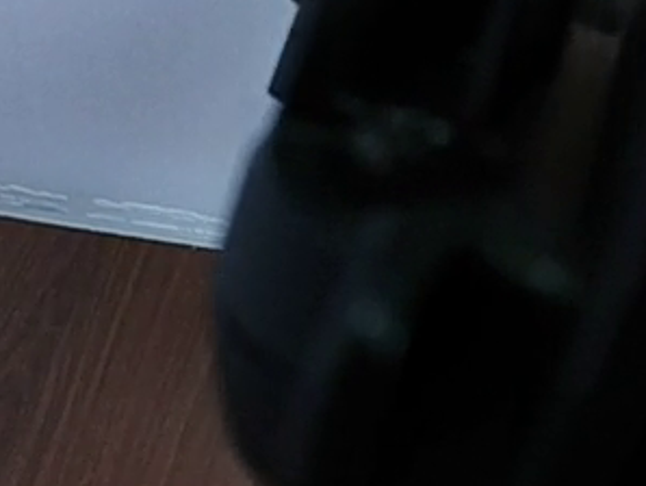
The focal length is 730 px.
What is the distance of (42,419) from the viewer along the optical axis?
1.627 feet

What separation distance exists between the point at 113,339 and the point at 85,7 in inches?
10.38

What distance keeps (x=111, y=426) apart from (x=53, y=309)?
127 millimetres

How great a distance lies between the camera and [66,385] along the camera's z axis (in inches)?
20.47

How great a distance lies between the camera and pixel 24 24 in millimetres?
572

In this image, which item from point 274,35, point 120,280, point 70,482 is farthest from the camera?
point 120,280

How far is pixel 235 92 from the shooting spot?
577 mm

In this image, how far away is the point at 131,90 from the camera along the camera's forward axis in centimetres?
59.4

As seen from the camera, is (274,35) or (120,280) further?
(120,280)

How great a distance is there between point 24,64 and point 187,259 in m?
0.226

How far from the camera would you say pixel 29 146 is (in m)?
0.657

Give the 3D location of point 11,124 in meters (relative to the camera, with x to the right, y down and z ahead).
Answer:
(-0.297, -0.106, 0.645)

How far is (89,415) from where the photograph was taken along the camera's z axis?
19.76 inches

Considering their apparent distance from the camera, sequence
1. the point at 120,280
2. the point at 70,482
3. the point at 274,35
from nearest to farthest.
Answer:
the point at 70,482 < the point at 274,35 < the point at 120,280

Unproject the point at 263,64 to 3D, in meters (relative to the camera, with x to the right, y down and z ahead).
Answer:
(-0.048, -0.138, 0.557)

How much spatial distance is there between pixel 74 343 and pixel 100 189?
178 mm

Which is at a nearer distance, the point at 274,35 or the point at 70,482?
the point at 70,482

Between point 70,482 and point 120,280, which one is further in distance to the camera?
point 120,280

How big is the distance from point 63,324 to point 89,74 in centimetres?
20.8

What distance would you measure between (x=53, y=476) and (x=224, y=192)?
0.947ft

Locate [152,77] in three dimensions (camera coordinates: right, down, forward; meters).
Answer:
(-0.143, -0.134, 0.582)

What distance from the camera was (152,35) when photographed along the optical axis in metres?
0.559

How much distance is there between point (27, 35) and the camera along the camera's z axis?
22.78 inches
